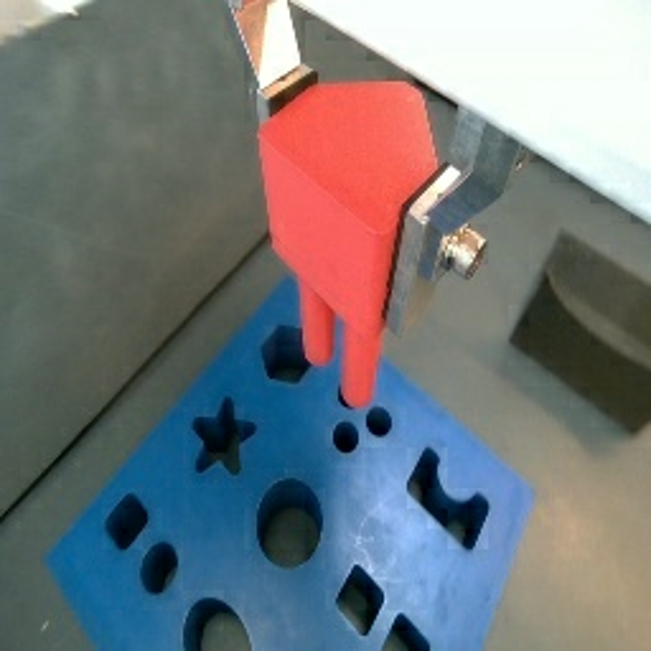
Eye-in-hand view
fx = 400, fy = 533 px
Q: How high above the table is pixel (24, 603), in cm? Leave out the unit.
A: 0.0
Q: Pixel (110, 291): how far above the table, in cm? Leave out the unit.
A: 5.2
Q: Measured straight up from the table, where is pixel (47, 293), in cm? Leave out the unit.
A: 7.4
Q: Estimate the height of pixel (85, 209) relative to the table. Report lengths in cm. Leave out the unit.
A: 9.2
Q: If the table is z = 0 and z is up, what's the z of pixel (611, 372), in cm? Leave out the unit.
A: 3.7
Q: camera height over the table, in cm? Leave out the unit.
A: 31.6
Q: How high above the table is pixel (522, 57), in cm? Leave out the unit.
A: 28.3
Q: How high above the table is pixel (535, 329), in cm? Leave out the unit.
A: 2.8
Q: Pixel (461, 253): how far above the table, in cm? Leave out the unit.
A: 23.3
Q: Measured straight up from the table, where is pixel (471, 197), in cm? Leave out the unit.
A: 25.0
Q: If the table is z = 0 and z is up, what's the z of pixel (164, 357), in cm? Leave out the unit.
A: 0.0
